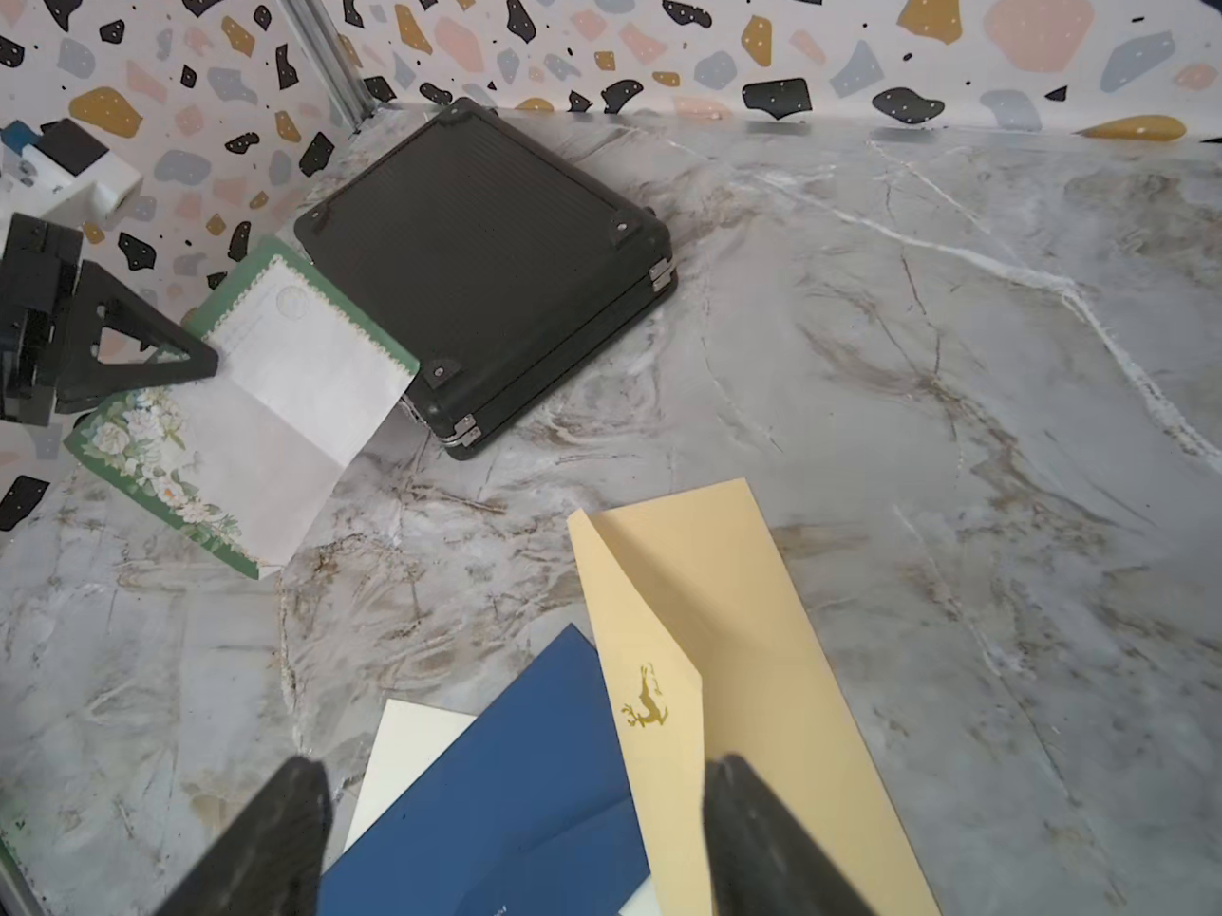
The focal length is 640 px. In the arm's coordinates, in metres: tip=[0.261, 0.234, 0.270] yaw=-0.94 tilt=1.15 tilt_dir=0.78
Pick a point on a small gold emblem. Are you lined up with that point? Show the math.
Small gold emblem: at (648, 697)
Where the gripper would land if lowered vertically: (708, 903)
Gap right in the image ≈ -0.010 m
Gap up in the image ≈ 0.073 m
Image right, in the arm's axes = (cos(yaw), sin(yaw)) = (cos(-0.94), sin(-0.94)) = (0.590, -0.808)
Image up, in the arm's axes = (-sin(yaw), cos(yaw)) = (0.808, 0.590)
Move = gap right * image right + gap up * image up = -0.010 * (0.590, -0.808) + 0.073 * (0.808, 0.590) = (0.053, 0.051) m
Goal = tip + move = (0.261, 0.234) + (0.053, 0.051) = (0.314, 0.285) m
Length of the move = sqrt(0.053^2 + 0.051^2) = 0.074 m
Lined up (within 0.02 m)? 0.074 >= 0.02, so no
